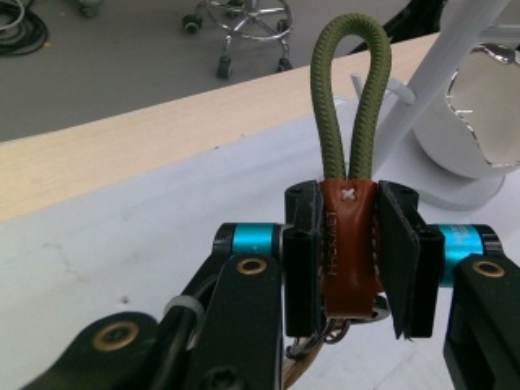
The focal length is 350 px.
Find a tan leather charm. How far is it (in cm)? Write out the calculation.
Location: (350, 285)
Endpoints: (350, 180), (352, 317)
Size in pixels = √((352 - 350)² + (317 - 180)²) = 137 px
Physical size ≈ 3.9 cm
Distance = focal length × physical size / size in pixels = 350 × 3.9 / 137 = 10.0 cm
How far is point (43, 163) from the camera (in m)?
0.292
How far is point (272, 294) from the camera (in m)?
0.063
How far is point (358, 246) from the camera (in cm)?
9.7
